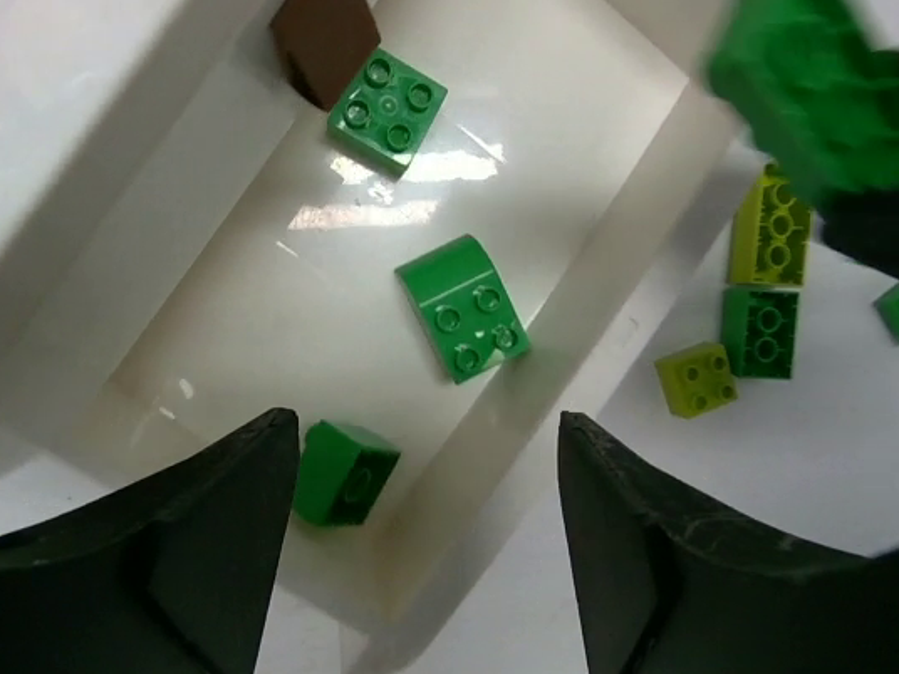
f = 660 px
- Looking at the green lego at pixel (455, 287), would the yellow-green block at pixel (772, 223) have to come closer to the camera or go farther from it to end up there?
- closer
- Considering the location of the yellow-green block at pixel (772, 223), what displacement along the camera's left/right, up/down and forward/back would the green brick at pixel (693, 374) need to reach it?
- 1.7 inches to the right, 3.2 inches up, 0.1 inches forward
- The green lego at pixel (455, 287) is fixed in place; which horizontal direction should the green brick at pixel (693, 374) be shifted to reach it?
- left
